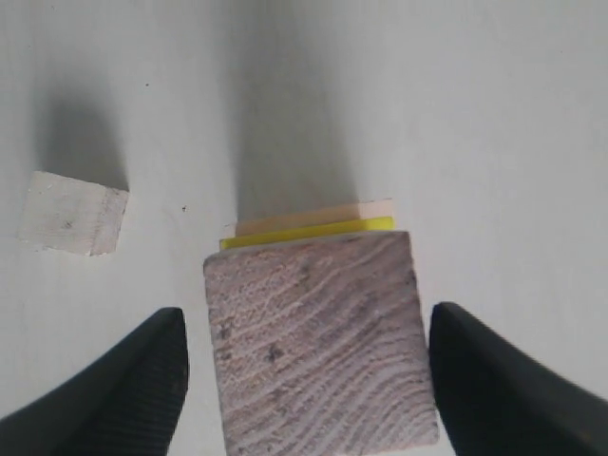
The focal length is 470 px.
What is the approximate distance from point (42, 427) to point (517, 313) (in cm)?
30.2

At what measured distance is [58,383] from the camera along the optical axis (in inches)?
11.37

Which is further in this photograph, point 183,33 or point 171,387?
point 183,33

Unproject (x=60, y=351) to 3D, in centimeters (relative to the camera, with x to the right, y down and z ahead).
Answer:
(-14.8, 8.7, 28.9)

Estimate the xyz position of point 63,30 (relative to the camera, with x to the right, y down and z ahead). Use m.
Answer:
(-0.151, -0.112, 0.298)

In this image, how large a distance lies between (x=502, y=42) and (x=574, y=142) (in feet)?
0.270

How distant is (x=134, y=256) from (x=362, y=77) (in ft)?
0.610

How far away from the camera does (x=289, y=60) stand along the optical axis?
0.305 m

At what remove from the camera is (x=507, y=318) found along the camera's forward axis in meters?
0.308

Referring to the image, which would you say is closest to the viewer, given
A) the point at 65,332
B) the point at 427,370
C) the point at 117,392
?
the point at 117,392

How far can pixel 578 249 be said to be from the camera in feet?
1.028

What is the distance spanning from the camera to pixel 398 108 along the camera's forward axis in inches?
12.15

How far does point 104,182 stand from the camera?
29.5 cm

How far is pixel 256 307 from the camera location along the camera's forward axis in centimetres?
10.8

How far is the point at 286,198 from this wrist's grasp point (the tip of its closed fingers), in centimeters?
18.7

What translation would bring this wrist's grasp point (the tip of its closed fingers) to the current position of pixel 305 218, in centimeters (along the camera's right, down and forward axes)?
(0.0, -2.8, 18.2)

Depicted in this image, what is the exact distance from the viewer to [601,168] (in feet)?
1.039

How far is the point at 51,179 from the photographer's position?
0.255 m

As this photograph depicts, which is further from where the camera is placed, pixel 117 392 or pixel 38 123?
pixel 38 123

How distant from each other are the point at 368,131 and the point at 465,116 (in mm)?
66

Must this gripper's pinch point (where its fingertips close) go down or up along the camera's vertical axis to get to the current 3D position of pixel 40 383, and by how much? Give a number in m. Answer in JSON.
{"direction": "down", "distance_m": 0.073}

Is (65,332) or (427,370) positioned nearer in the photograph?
(427,370)

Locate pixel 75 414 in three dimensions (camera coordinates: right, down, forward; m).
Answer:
(-0.034, 0.031, 0.072)

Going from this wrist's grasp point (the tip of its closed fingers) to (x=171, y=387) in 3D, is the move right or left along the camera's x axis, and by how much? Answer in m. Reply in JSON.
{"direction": "left", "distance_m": 0.027}

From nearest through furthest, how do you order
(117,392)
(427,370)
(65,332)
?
(117,392) → (427,370) → (65,332)

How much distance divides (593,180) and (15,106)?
376mm

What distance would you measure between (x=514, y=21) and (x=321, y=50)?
0.132 m
